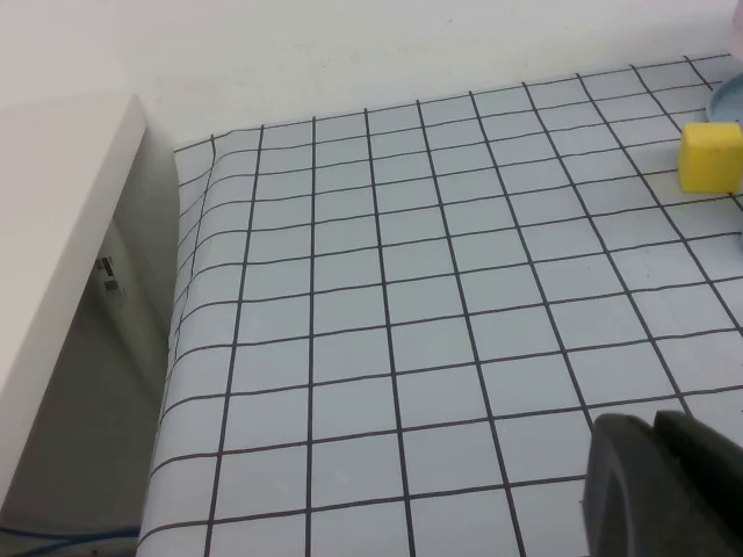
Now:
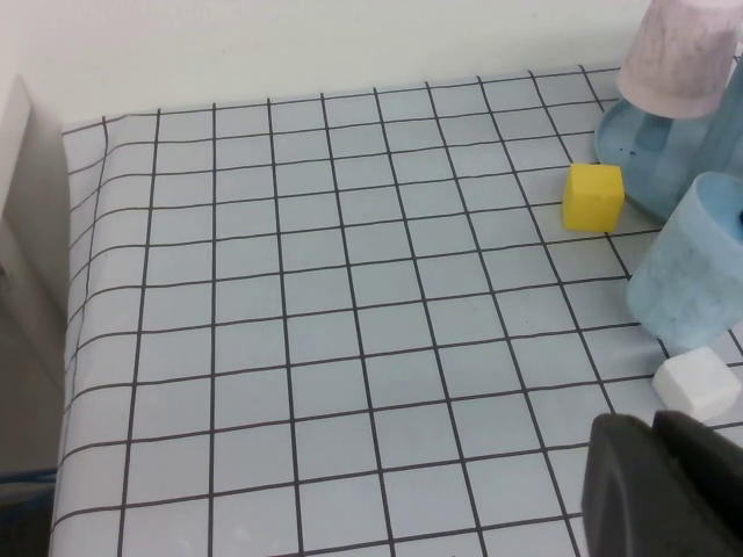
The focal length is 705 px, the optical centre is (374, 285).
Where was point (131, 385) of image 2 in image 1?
[232, 347]
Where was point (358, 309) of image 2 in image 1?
[460, 273]
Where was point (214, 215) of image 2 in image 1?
[313, 204]
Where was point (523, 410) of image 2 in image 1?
[651, 357]
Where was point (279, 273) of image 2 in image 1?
[377, 247]
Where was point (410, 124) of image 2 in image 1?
[508, 117]
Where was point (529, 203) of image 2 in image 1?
[641, 172]
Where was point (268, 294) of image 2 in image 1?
[367, 265]
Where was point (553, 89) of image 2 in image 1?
[657, 77]
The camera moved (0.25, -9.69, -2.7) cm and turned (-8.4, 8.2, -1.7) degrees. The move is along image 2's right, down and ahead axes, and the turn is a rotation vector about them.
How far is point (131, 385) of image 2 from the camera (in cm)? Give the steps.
In image 1: (232, 347)
Lens distortion: small
Without the rotation = (232, 347) rotated by (8.4, -8.2, 1.7) degrees = (123, 238)
Parallax in y = 238 - 385 = -147 px
Pixels from centre = 238 - 285 = -47 px
Depth = (focal length * move down - pixels from centre * move ahead) / parallax = (705 * (-9.69) - (-47) * (-2.7)) / (-147) = (-6831.45 - 126.9) / (-147) = -6958.35 / (-147) = 47.3 cm
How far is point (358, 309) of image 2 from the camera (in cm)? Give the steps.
In image 1: (460, 273)
Lens distortion: small
Without the rotation = (460, 273) rotated by (8.4, -8.2, 1.7) degrees = (361, 170)
Parallax in y = 170 - 309 = -139 px
Pixels from centre = 170 - 285 = -115 px
Depth = (focal length * move down - pixels from centre * move ahead) / parallax = (705 * (-9.69) - (-115) * (-2.7)) / (-139) = (-6831.45 - 310.5) / (-139) = -7141.95 / (-139) = 51.4 cm
